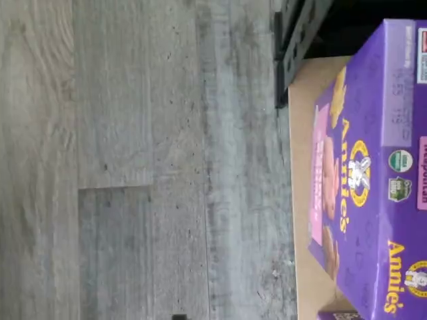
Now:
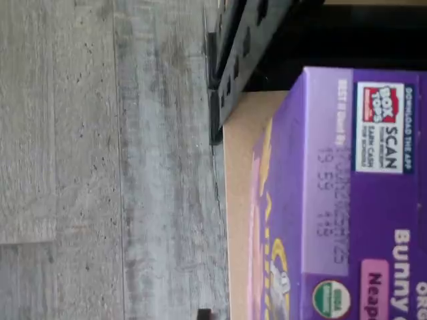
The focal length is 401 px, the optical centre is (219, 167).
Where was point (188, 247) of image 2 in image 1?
[257, 193]
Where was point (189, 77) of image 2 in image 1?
[258, 51]
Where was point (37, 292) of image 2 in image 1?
[139, 224]
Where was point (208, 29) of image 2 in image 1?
[275, 9]
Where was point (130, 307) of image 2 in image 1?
[211, 239]
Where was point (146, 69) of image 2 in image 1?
[222, 45]
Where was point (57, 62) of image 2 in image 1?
[152, 43]
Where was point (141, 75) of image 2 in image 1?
[218, 51]
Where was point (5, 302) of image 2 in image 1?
[115, 232]
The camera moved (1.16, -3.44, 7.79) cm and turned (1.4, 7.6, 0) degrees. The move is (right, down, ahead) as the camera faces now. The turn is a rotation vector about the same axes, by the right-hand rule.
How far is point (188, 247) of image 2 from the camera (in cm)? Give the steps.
Match in image 1: (257, 193)
Lens distortion: small
Corrected for the turn = (257, 193) rotated by (-1.4, -7.6, 0) degrees = (204, 203)
Shift in y = 203 - 247 = -44 px
Pixels from centre = 203 - 167 = 36 px
Depth = (focal length * move down - pixels from centre * move ahead) / shift = (401 * (-3.44) - 36 * 7.79) / (-44) = (-1379.44 - 280.44) / (-44) = -1659.88 / (-44) = 37.7 cm
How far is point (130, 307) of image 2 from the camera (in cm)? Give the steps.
Match in image 1: (211, 239)
Lens distortion: small
Corrected for the turn = (211, 239) rotated by (-1.4, -7.6, 0) degrees = (157, 250)
Shift in y = 250 - 307 = -57 px
Pixels from centre = 250 - 167 = 83 px
Depth = (focal length * move down - pixels from centre * move ahead) / shift = (401 * (-3.44) - 83 * 7.79) / (-57) = (-1379.44 - 646.57) / (-57) = -2026.01 / (-57) = 35.5 cm
